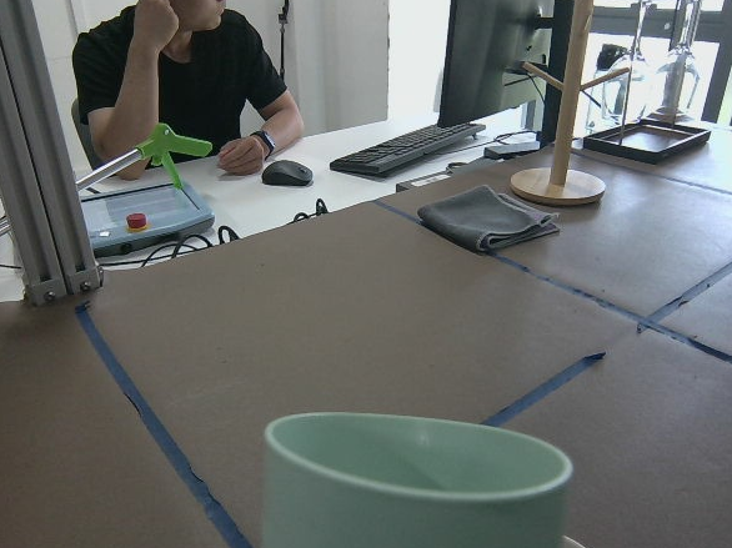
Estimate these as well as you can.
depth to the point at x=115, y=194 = 1029 millimeters
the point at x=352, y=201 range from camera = 1080 millimeters
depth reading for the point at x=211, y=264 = 638 millimeters
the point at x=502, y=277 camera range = 608 millimeters
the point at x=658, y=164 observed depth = 955 millimeters
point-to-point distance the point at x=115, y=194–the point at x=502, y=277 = 739 millimeters
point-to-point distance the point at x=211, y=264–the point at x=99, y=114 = 733 millimeters
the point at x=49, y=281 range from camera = 549 millimeters
